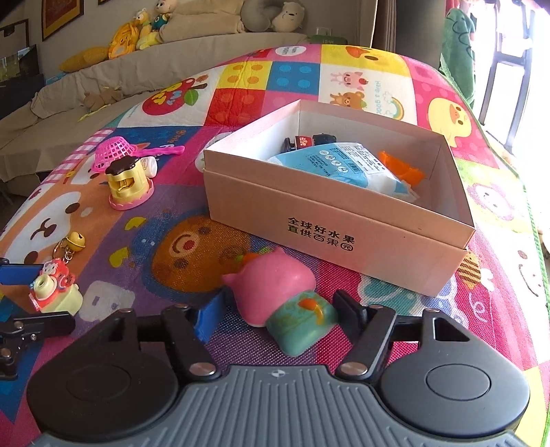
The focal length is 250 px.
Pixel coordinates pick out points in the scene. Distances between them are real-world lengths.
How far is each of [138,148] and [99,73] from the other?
145.8 centimetres

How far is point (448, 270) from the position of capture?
5.61 inches

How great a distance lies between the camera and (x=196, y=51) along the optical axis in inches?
38.93

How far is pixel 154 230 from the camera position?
215 millimetres

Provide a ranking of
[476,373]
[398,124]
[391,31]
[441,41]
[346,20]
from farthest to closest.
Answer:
[346,20], [441,41], [391,31], [398,124], [476,373]

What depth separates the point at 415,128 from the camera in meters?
0.262

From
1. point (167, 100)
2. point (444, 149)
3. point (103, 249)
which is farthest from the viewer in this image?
point (167, 100)

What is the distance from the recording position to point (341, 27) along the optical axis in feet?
3.173

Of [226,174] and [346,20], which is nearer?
[226,174]

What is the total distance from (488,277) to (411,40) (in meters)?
0.991

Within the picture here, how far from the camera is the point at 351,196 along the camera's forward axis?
0.488 feet

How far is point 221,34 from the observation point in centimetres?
94.6

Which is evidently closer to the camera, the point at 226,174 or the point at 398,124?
the point at 226,174

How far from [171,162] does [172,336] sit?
299mm

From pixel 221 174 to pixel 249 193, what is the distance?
2.7 centimetres

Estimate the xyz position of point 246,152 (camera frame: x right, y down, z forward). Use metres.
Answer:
(-0.030, -0.075, 0.233)

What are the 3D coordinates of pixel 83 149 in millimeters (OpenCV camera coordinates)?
(-368, -156, 361)

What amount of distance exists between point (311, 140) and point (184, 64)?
45.72 inches

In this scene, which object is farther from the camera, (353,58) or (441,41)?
(441,41)

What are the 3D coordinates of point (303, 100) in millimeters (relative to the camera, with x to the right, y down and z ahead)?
(33, -174, 307)

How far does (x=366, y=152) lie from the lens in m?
0.240

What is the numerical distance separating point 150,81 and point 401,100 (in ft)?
4.247

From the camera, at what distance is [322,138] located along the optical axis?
0.295 meters
